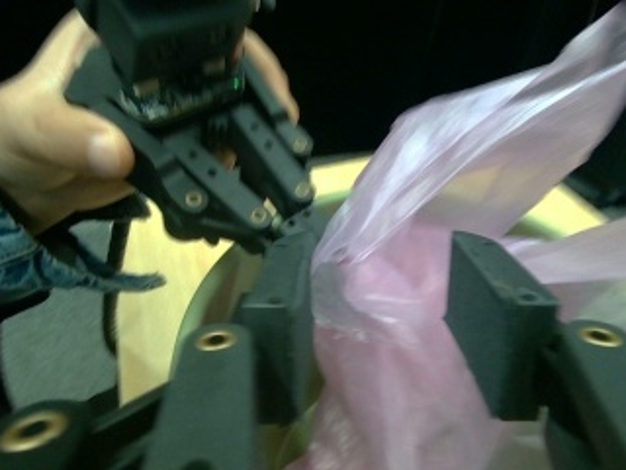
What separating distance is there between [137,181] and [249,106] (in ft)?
0.171

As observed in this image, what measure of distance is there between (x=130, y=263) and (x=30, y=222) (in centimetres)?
24.3

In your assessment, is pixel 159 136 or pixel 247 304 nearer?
pixel 247 304

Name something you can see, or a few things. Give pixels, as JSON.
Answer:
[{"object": "bag", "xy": [392, 324]}]

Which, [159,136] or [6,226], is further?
[6,226]

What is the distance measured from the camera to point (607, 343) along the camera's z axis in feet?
0.206

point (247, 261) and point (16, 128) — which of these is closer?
point (16, 128)

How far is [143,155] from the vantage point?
0.150 metres

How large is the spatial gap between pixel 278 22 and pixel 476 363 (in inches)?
47.80

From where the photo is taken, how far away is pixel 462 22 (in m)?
1.357

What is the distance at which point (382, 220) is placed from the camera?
135mm

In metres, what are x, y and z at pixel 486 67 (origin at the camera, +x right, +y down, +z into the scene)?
(0.625, -0.604, 1.484)

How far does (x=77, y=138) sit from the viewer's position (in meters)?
0.147

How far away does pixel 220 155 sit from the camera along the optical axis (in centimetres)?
17.9

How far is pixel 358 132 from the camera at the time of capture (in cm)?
150.5

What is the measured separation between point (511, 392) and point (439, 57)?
1544mm

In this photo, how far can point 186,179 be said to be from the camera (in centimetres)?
15.3

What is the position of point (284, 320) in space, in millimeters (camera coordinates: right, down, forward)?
(-5, 14, 71)
